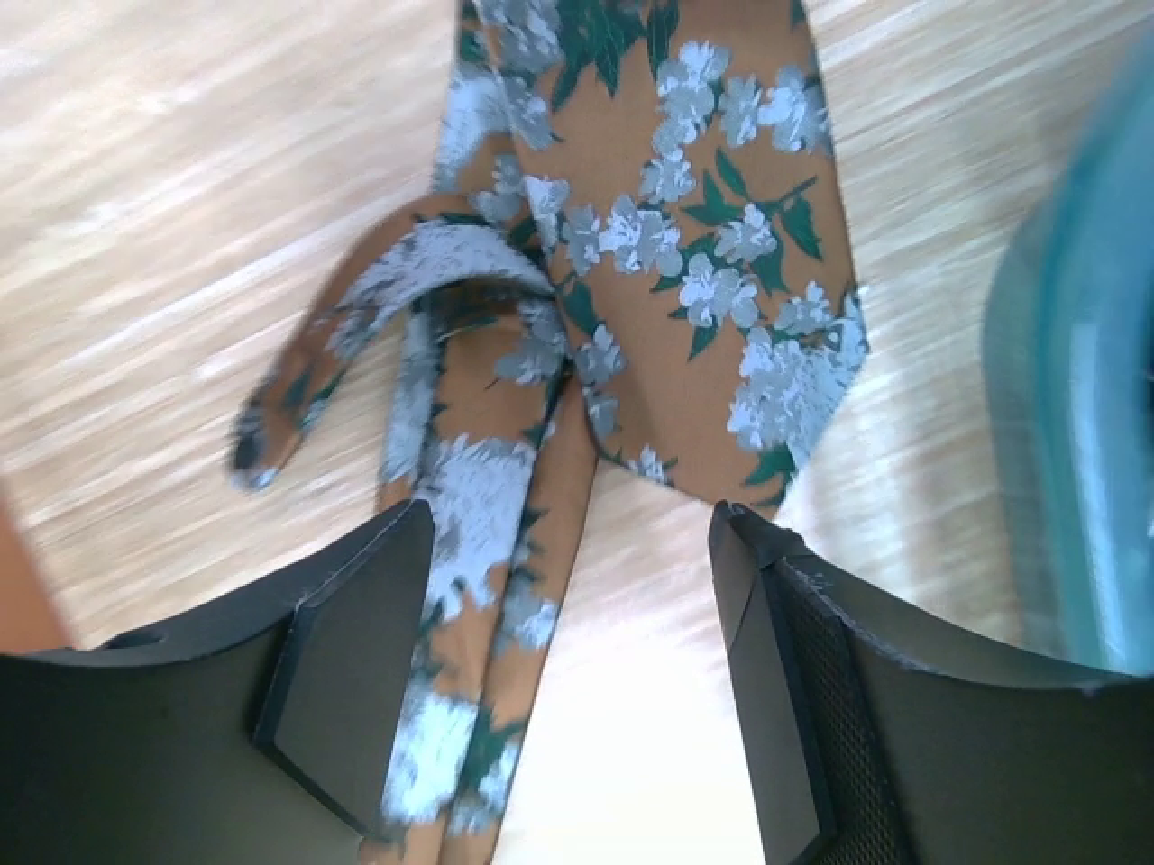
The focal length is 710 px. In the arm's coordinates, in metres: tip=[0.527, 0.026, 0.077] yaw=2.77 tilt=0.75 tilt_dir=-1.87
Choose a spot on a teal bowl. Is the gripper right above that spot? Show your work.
Teal bowl: pixel (1082, 397)
Spot straight below the gripper: (578, 480)
Gap right in the image ≈ 0.085 m
Gap up in the image ≈ 0.029 m
Image right, in the arm's axes = (cos(yaw), sin(yaw)) = (cos(2.77), sin(2.77)) = (-0.932, 0.363)
Image up, in the arm's axes = (-sin(yaw), cos(yaw)) = (-0.363, -0.932)
Move = gap right × image right + gap up × image up = 0.085 × (-0.932, 0.363) + 0.029 × (-0.363, -0.932) = (-0.090, 0.004) m
New position = tip + move = (0.527, 0.026) + (-0.090, 0.004) = (0.437, 0.030) m
Length of the move = √((-0.090)² + 0.004²) = 0.090 m
Lined up (within 0.02 m)? 0.090 ≥ 0.02, so no
